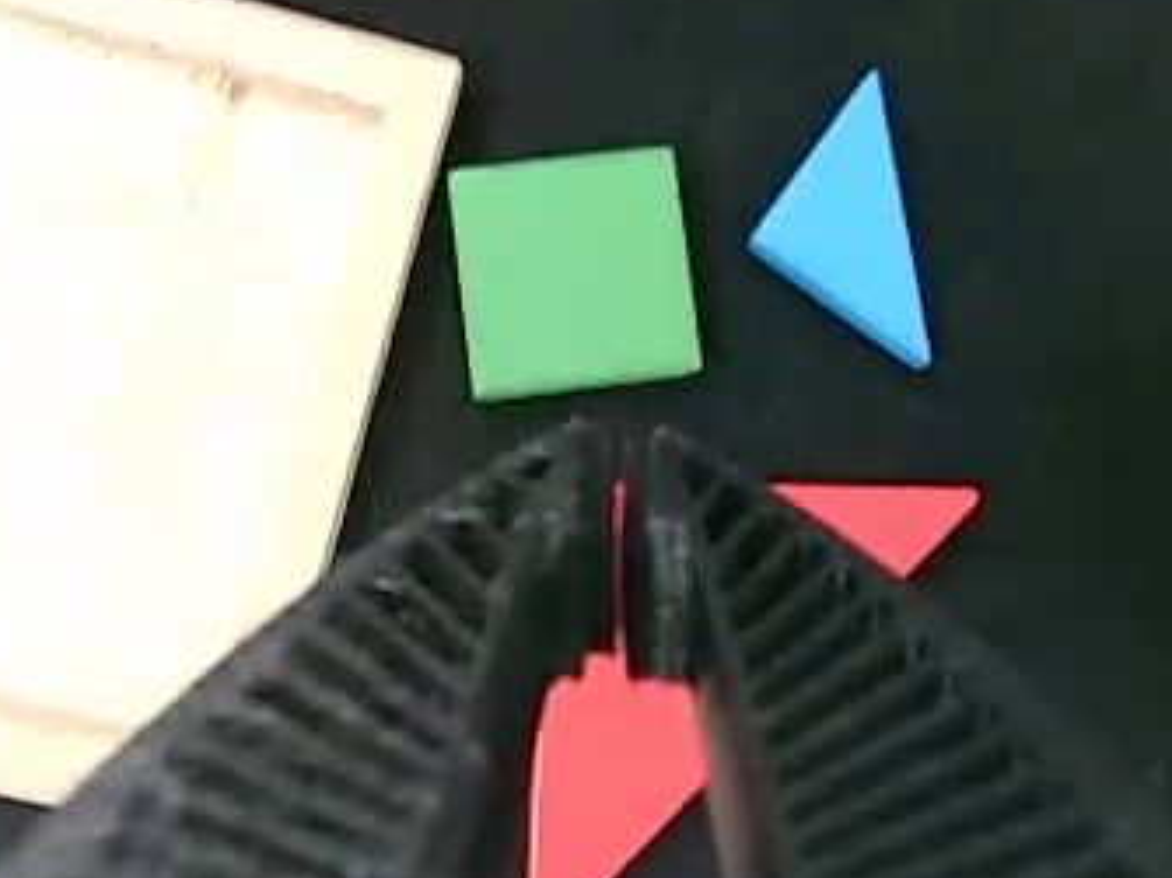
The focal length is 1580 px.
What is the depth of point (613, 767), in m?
0.237
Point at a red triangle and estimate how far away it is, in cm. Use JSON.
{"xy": [599, 792], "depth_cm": 23.6}
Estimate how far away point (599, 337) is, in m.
0.242
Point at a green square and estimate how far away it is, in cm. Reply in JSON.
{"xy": [575, 271], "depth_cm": 24.3}
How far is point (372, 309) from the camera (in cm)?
24.5
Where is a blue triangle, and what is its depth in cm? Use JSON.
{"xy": [855, 225], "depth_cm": 25.0}
